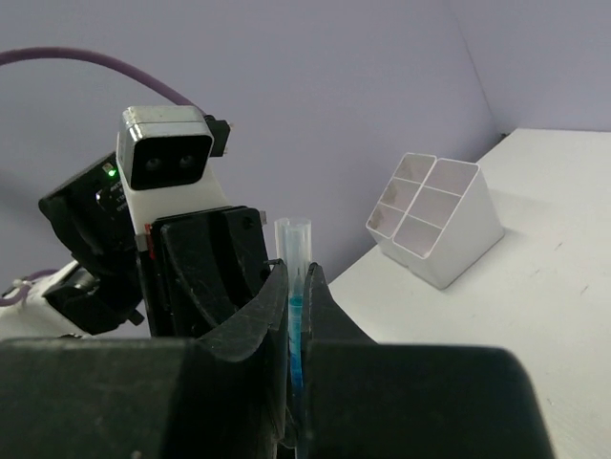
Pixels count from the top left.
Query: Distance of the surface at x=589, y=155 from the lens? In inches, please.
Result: Around 25 in
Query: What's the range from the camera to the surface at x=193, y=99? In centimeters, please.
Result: Around 63 cm
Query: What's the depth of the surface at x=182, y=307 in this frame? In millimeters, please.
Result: Around 202 mm
